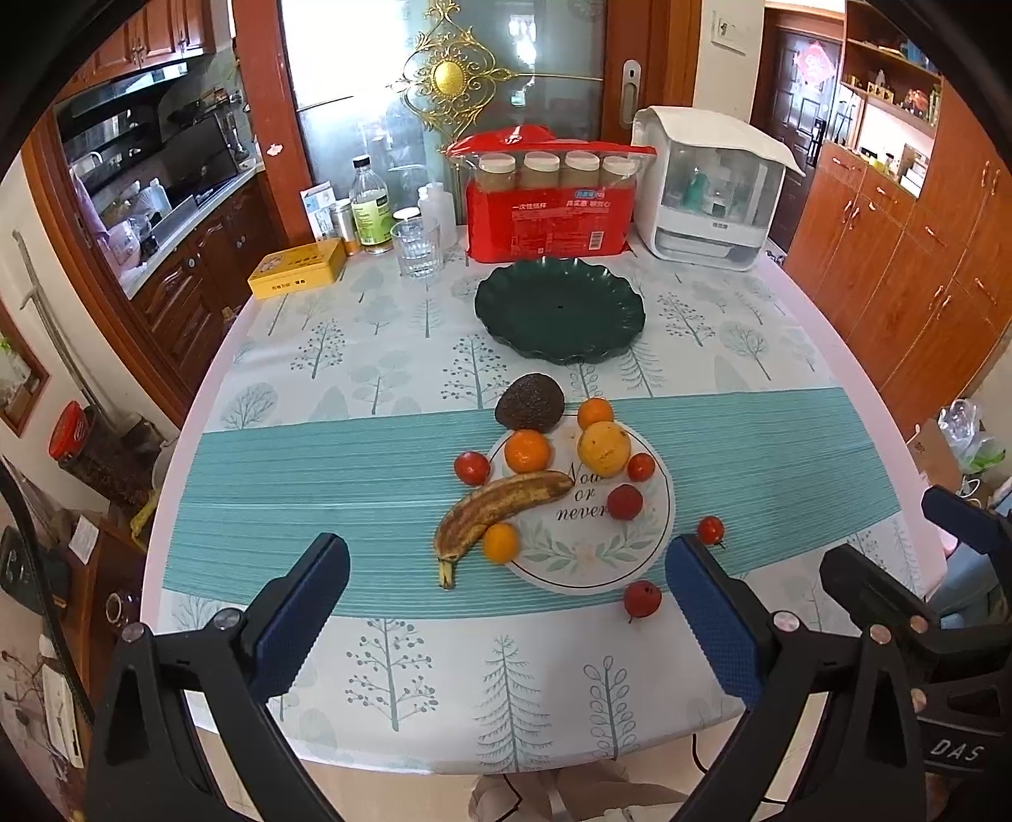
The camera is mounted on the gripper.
For this image, determine the depth of the counter. In mm, please. Roughly is fine.
464
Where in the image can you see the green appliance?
not in this picture
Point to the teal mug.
not in this picture
Give a pixel on a dark avocado, and its distance along the optical axis in mm.
530,401, 386 millimeters
Estimate the camera's range to the spotted brown banana. In mm, please. Roughly is fine.
343
